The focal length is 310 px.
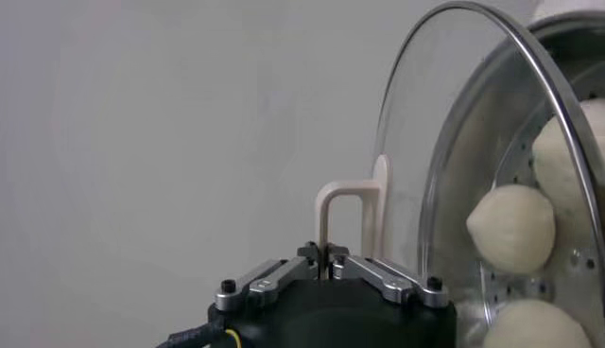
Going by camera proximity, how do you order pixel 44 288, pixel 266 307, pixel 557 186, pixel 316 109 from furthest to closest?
pixel 44 288, pixel 316 109, pixel 557 186, pixel 266 307

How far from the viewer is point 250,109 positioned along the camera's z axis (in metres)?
0.57

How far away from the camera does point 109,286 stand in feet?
1.97

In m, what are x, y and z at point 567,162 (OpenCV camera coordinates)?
(0.177, -0.011, 0.206)

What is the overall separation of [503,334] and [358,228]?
33.0cm

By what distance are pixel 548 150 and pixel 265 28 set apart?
1.582 feet

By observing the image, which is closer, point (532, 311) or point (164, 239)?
point (532, 311)

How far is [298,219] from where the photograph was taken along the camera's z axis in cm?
58.0

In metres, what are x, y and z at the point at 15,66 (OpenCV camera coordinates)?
(-0.534, -0.209, 0.577)

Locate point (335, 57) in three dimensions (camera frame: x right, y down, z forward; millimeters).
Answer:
(57, -214, 548)

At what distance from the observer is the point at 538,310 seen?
24.7cm

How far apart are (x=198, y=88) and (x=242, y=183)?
192 millimetres

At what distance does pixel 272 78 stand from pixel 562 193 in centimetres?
45.7

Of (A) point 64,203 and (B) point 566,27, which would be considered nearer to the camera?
(B) point 566,27

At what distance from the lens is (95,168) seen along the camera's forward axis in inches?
23.14

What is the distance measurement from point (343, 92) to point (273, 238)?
0.30 m

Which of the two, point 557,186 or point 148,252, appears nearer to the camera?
point 557,186

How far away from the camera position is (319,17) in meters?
0.54

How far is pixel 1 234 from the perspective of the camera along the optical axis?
1.970 ft

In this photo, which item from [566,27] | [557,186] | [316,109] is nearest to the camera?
[566,27]

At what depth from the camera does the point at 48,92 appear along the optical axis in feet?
1.90

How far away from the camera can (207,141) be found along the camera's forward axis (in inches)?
22.65

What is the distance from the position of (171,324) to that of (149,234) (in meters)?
0.18
